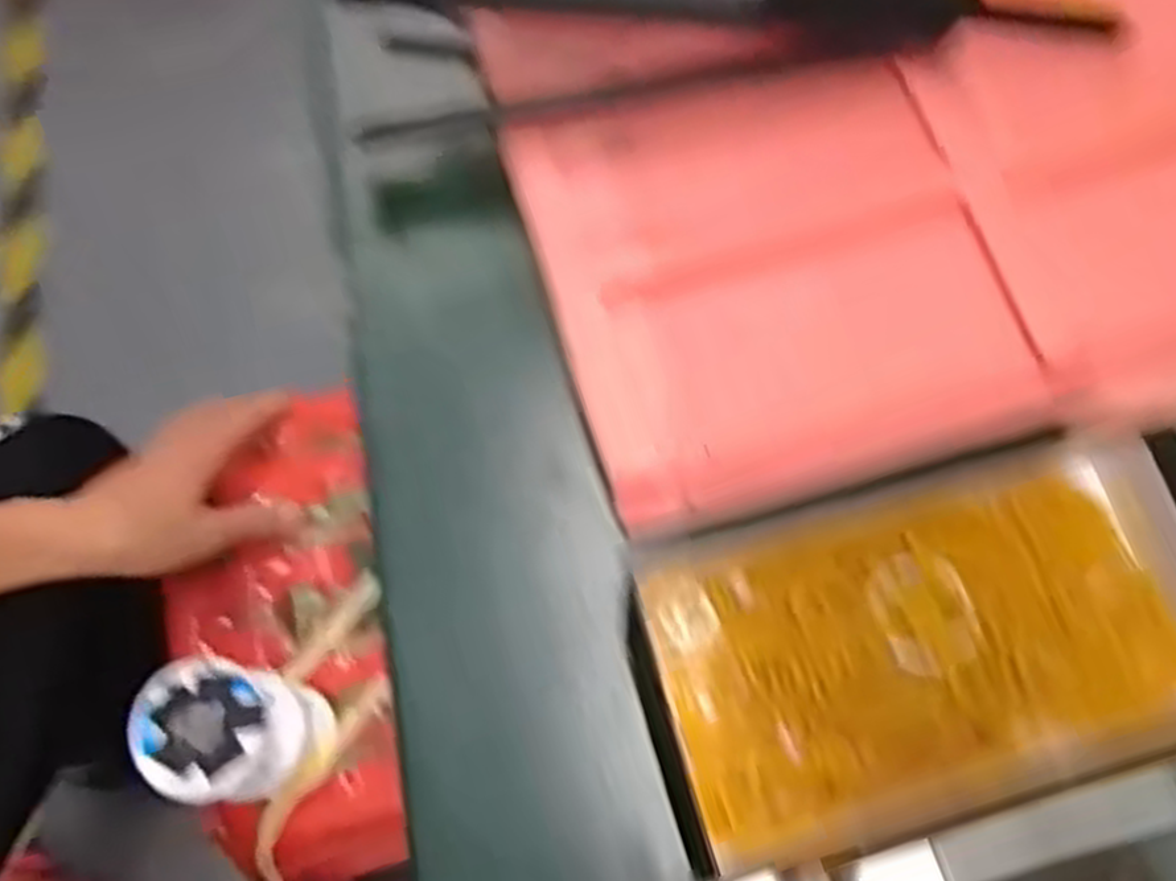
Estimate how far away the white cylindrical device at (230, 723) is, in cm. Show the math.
Edge pixels: (126, 732), (336, 732)
Actual span ≈ 11.1 cm
Span in the image = 336 − 126 = 210 px
Focal length ≈ 1050 px
Depth = focal length × actual span / span in the image = 1050 × 11.1 / 210 = 55.5 cm
